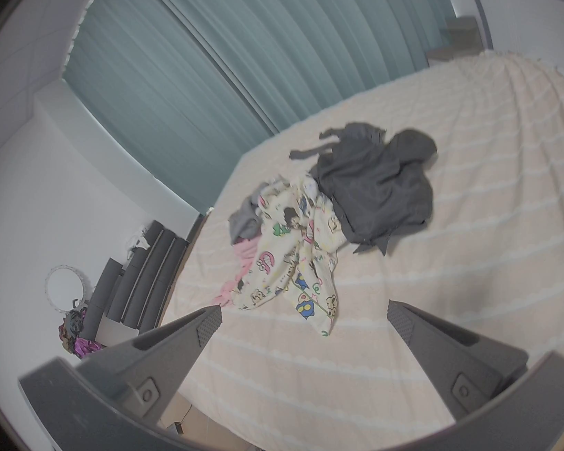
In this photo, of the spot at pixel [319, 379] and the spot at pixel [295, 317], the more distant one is the spot at pixel [295, 317].
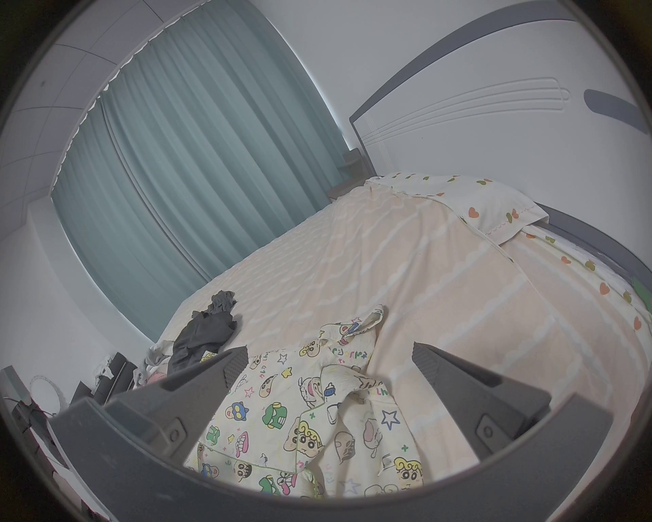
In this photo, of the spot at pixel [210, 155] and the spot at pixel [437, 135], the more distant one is the spot at pixel [210, 155].
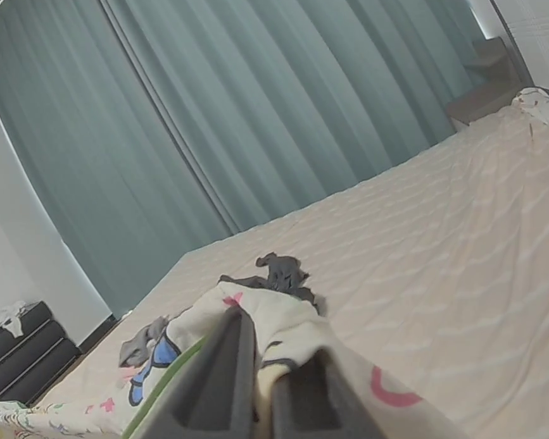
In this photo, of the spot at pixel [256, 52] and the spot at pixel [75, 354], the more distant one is the spot at pixel [75, 354].
